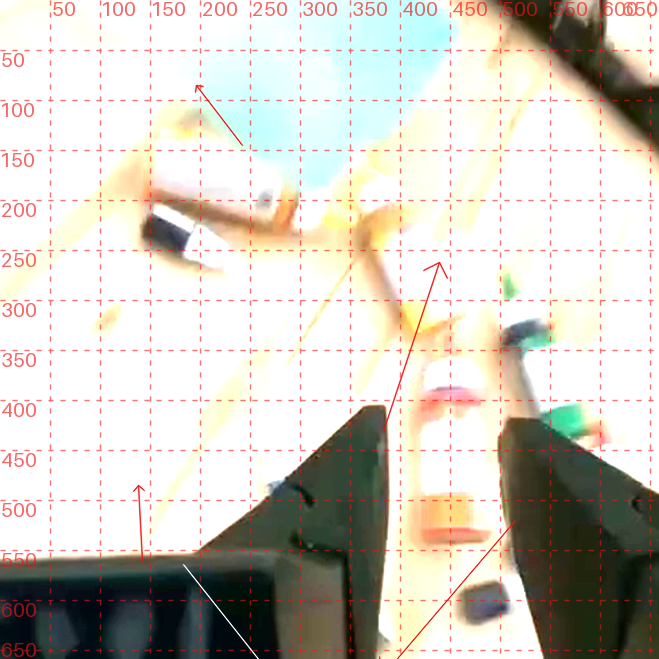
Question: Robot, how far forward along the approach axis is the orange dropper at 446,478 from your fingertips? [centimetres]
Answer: around 17.0 cm

